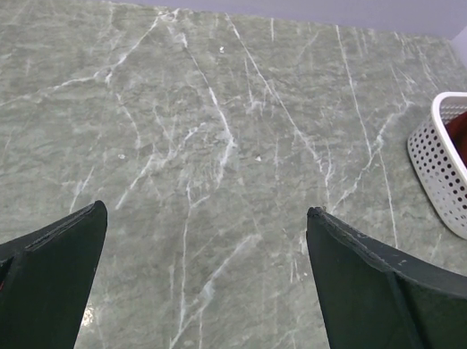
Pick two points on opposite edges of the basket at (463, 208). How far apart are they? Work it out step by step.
Actual size ≈ 21.9 cm
Opposite edges: (446, 92), (463, 237)
Apparent size = √((463 − 446)² + (237 − 92)²) = 146 px
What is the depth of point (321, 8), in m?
0.650
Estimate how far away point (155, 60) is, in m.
0.497
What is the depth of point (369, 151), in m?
0.547
